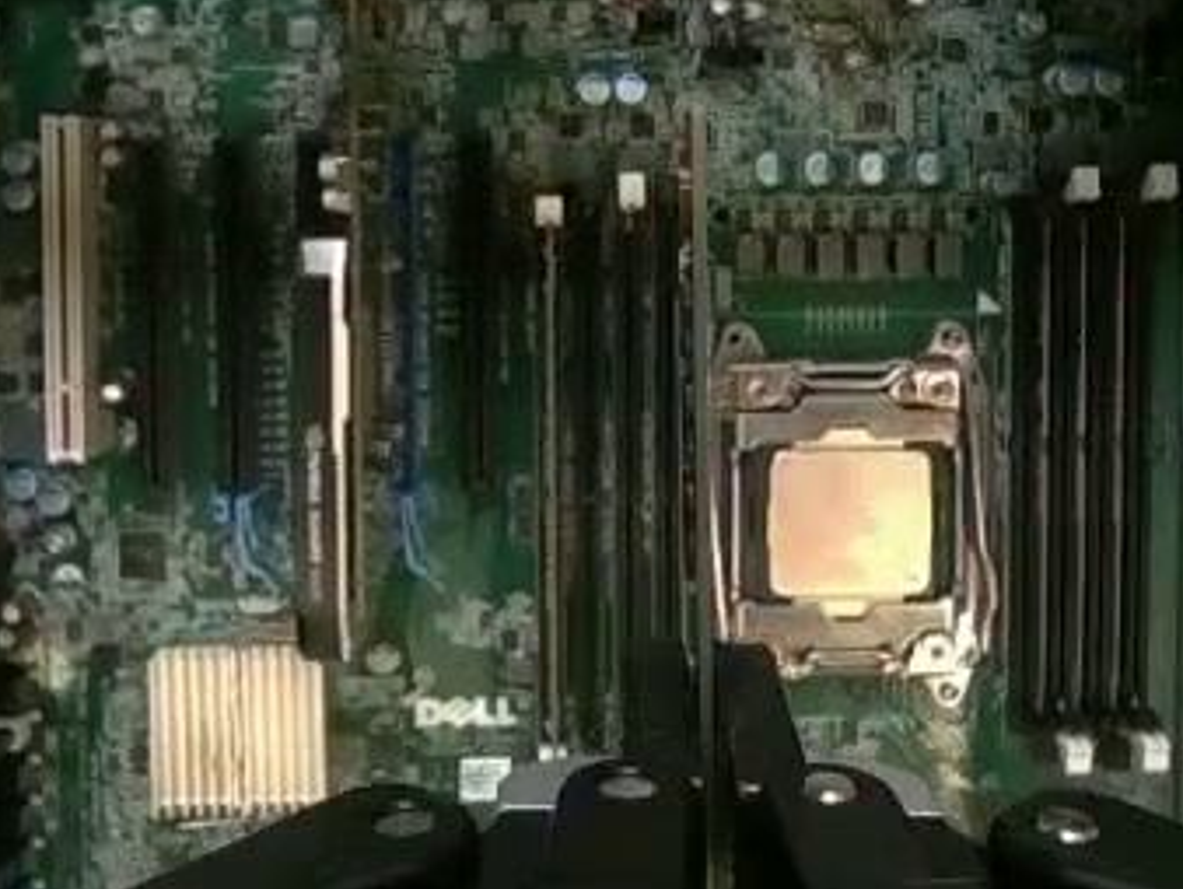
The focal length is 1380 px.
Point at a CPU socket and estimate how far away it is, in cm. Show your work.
Location: (855, 561)
Endpoints: (848, 366), (857, 673)
Apparent span = √((857 − 848)² + (673 − 366)²) = 307 px
Physical span ≈ 8.1 cm
Depth = focal length × physical span ÷ apparent span = 1380 × 8.1 ÷ 307 = 36.4 cm
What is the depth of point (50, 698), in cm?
35.5
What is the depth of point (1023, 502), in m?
0.364
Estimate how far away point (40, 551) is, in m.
0.353
